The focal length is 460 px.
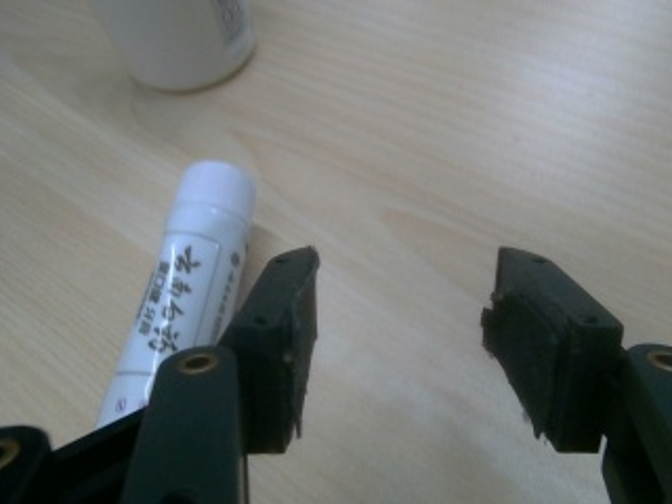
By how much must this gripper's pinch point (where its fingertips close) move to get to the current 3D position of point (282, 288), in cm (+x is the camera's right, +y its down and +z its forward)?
(-2.6, 0.0, -2.8)

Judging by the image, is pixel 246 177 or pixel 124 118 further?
pixel 124 118

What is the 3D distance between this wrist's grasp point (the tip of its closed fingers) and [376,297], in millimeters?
54

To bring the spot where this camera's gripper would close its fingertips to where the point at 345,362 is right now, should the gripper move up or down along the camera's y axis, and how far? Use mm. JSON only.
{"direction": "down", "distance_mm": 30}

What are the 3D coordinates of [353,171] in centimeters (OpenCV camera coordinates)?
(0.8, -3.5, 19.9)

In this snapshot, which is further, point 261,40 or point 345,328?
point 261,40

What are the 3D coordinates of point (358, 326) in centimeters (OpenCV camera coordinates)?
(0.8, 2.6, 15.9)

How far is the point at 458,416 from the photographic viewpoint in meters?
0.138

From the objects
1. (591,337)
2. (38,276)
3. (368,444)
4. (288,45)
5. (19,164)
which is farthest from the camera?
(288,45)

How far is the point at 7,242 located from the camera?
0.199 m

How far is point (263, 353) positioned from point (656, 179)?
0.603 feet

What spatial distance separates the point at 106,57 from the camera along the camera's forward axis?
0.267 m

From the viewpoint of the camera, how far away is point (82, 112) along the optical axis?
24.2 centimetres

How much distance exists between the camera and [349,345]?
15.6cm

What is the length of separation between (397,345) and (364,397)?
0.068 feet

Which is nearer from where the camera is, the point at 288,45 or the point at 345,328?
the point at 345,328

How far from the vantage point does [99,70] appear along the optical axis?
0.261 metres

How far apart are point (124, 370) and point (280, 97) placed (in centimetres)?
15.6

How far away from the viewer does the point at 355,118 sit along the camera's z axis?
0.218 metres

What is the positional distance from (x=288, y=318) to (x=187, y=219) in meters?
0.085

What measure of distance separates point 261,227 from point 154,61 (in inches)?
4.21

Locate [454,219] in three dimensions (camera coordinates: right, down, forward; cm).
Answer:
(4.7, -1.3, 17.9)

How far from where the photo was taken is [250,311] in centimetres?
7.7

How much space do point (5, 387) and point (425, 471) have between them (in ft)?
0.471

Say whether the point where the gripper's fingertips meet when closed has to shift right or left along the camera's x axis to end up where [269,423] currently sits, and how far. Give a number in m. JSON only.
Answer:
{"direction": "left", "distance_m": 0.027}

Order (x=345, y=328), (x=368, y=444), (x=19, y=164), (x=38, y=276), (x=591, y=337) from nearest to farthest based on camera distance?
(x=591, y=337)
(x=368, y=444)
(x=345, y=328)
(x=38, y=276)
(x=19, y=164)

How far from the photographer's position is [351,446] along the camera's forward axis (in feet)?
0.453
